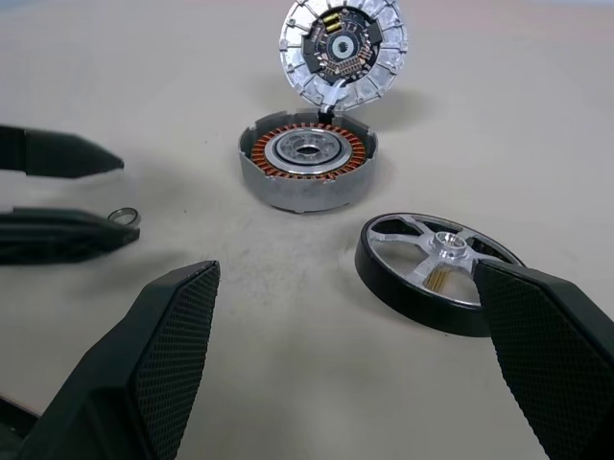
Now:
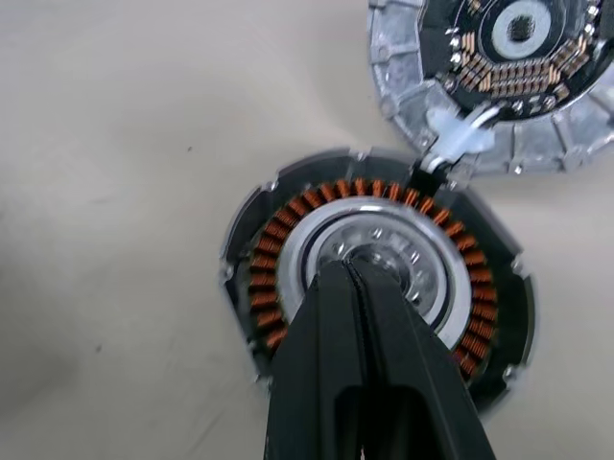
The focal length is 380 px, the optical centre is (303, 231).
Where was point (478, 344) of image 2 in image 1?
[357, 160]
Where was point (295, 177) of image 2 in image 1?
[264, 127]
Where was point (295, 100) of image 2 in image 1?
[256, 114]
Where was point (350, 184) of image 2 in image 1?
[290, 126]
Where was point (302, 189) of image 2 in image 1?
[268, 129]
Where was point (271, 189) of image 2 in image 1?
[253, 129]
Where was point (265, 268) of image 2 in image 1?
[259, 155]
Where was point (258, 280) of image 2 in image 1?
[257, 159]
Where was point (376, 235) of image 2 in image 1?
[306, 138]
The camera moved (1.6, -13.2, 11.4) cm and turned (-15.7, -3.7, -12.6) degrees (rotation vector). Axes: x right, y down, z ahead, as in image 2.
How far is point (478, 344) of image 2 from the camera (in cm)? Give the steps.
Match in image 1: (357, 160)
Lens distortion: small
With the camera's turn undone = (357, 160) rotated by (15.7, 3.7, 12.6) degrees = (416, 61)
Disparity in y = 61 - 344 = -283 px
Pixels from centre = 61 - 231 = -170 px
Depth = (focal length * move down - pixels from centre * move ahead) / disparity = (380 * (-13.2) - (-170) * 11.4) / (-283) = (-5016 - (-1938)) / (-283) = -3078 / (-283) = 10.9 cm
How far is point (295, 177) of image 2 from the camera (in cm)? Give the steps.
Match in image 1: (264, 127)
Lens distortion: small
With the camera's turn undone = (264, 127) rotated by (15.7, 3.7, 12.6) degrees = (324, 0)
Disparity in y = 0 - 177 = -177 px
Pixels from centre = 0 - 231 = -231 px
Depth = (focal length * move down - pixels from centre * move ahead) / disparity = (380 * (-13.2) - (-231) * 11.4) / (-177) = (-5016 - (-2633.4)) / (-177) = -2382.6 / (-177) = 13.5 cm
